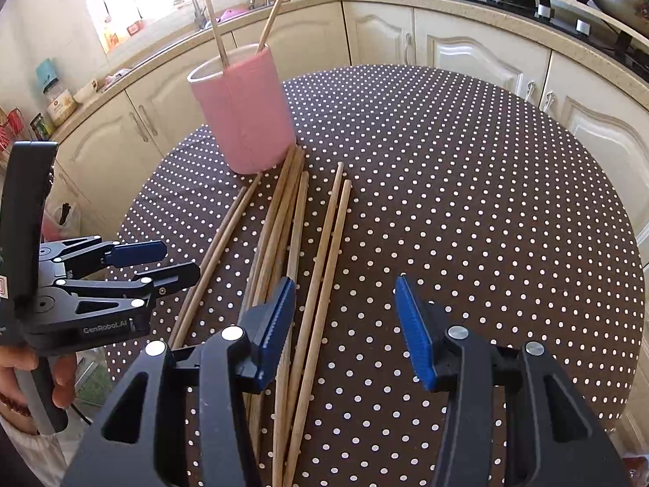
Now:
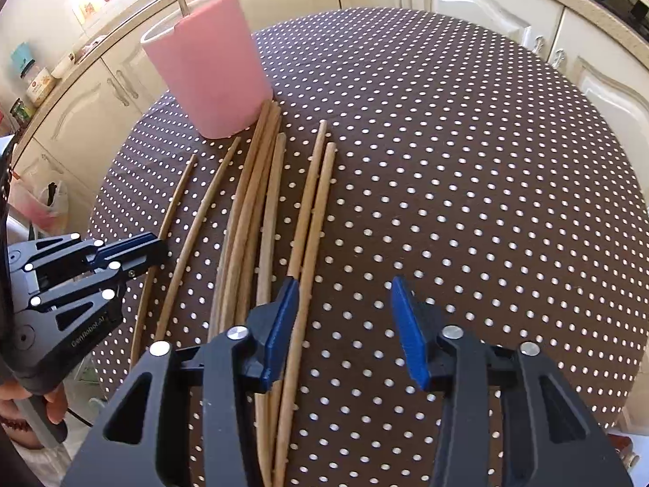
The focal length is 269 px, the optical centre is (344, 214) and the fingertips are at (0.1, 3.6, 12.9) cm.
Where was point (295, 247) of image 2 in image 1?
[317, 261]
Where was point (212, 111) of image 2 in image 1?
[246, 149]
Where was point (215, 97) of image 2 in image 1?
[249, 136]
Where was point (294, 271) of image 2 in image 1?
[316, 280]
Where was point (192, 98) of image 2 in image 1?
[229, 135]
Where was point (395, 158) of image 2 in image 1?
[400, 192]
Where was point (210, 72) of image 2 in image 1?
[251, 114]
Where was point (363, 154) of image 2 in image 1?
[374, 190]
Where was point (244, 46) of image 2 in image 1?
[276, 95]
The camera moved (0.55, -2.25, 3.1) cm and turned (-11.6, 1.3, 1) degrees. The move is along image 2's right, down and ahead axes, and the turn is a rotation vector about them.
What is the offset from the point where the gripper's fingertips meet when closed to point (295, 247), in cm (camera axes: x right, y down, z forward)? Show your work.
In image 1: (317, 261)
Lens distortion: small
Without the rotation = (317, 261) rotated by (11.6, -1.3, -1) degrees = (312, 207)
Parallax in y = 207 - 247 = -40 px
Pixels from centre = 207 - 214 = -7 px
Depth = (focal length * move down - pixels from centre * move ahead) / parallax = (269 * (-2.25) - (-7) * 3.1) / (-40) = (-605.25 - (-21.7)) / (-40) = -583.55 / (-40) = 14.6 cm
Right of the camera = (x - centre x) * depth / focal length = (295 - 344) * 14.6 / 269 = -2.7 cm
Down from the camera = (y - centre y) * depth / focal length = (247 - 214) * 14.6 / 269 = 1.8 cm
From the fingertips = (right, down, depth) - fingertips = (-2.7, 1.8, 14.6) - (0.1, 3.6, 12.9) = (-2.8, -1.8, 1.7) cm
Between the fingers? no
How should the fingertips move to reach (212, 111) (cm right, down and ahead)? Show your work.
In image 1: (246, 149)
Lens distortion: too large to triangulate
Estimated depth ~ 17.0 cm
Right of the camera ~ -9.7 cm
Down from the camera ~ -7.6 cm
From the fingertips = (right, down, depth) - fingertips = (-9.7, -7.6, 17.0) - (0.1, 3.6, 12.9) = (-9.8, -11.2, 4.1) cm
Between the fingers? no
